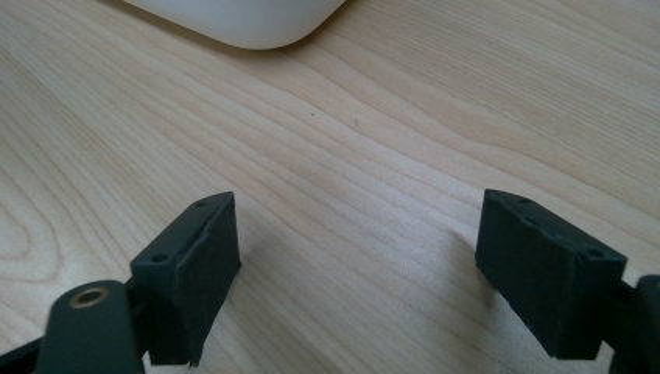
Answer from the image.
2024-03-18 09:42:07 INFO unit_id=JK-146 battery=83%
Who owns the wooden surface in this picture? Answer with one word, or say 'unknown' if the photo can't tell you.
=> Unknown
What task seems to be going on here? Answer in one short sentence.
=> An open, empty gripper is positioned over a wooden surface, but the exact task isn't clear.
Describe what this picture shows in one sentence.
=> Two dark gripper fingers are held open over a light wood-grain surface, with the rounded edge of a white object visible at the top.
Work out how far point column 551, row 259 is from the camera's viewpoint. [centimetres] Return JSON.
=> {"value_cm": 6.5}
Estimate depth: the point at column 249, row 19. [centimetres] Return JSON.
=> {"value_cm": 12.3}
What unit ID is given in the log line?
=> JK-146
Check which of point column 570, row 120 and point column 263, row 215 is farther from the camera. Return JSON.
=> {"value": "point column 570, row 120"}
